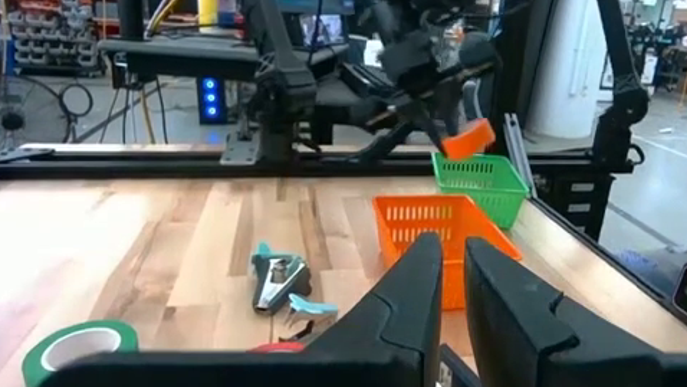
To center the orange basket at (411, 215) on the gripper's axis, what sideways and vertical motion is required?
left 1.1 centimeters / down 16.6 centimeters

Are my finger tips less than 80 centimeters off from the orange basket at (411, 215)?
yes

